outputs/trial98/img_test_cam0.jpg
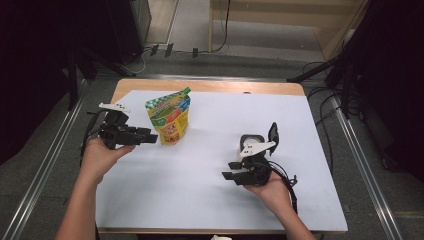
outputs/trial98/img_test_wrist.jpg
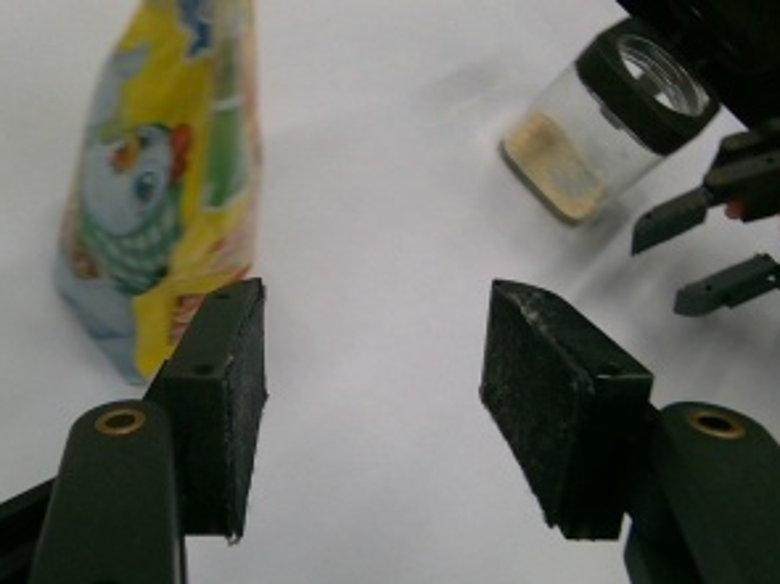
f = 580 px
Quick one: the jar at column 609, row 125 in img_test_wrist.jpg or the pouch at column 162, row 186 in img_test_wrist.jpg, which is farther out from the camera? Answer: the jar
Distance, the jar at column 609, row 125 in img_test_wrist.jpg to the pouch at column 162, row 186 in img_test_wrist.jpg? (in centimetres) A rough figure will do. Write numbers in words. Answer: twenty-five centimetres
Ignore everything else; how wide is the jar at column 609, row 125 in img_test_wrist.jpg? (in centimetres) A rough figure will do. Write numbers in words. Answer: seven centimetres
